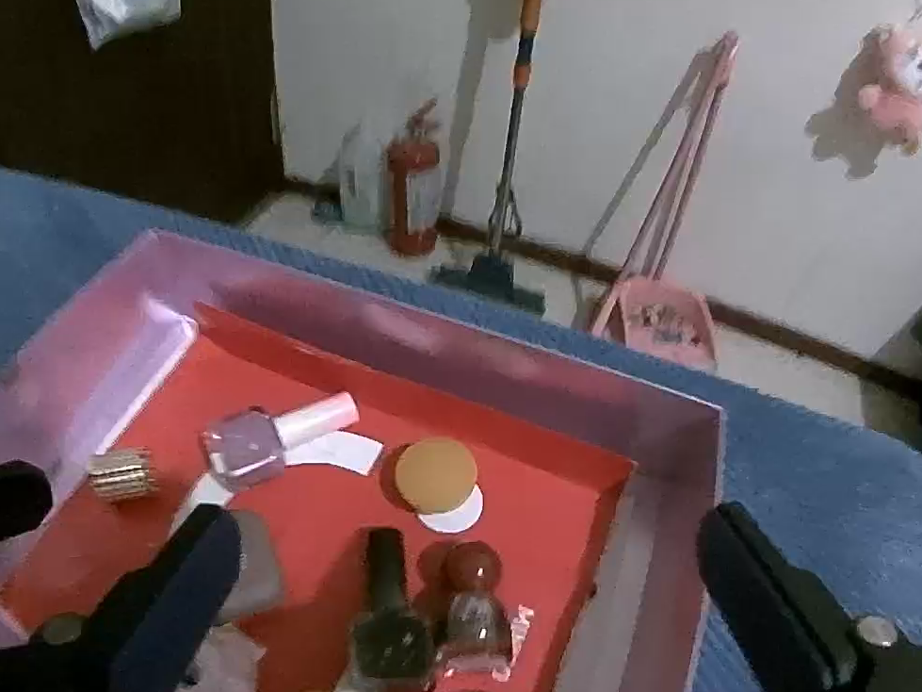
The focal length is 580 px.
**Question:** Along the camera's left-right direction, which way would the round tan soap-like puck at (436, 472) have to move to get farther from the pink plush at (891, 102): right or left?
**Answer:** Left

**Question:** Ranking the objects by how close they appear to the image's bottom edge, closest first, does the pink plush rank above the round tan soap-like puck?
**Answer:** No

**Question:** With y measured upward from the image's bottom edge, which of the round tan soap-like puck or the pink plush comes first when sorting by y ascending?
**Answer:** The round tan soap-like puck

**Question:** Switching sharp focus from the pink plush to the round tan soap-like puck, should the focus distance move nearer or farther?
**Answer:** Nearer

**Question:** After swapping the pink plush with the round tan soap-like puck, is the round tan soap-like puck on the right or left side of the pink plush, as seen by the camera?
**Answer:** Right

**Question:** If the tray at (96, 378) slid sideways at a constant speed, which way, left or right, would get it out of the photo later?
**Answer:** Right

